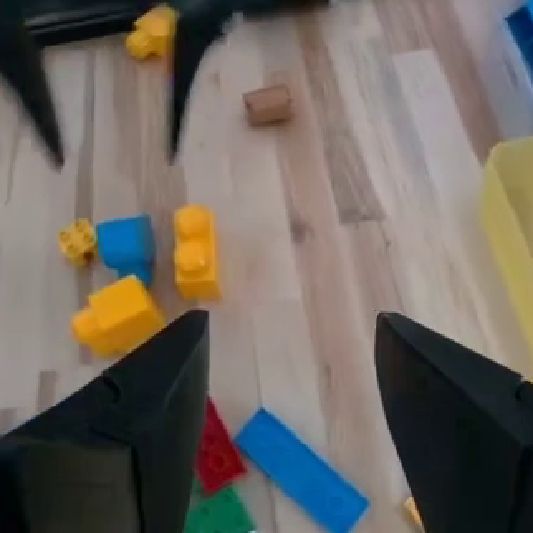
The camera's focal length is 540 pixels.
Q: From the camera's spot, on which side of the yellow brick seen at (197, 278) should I tell someone to look for the small blue brick seen at (285, 459), right or left?
A: right
Q: Leave the leftmost of the two items and take the other. Which one gets taken, the small blue brick seen at (285, 459) or the yellow brick seen at (197, 278)?
A: the small blue brick
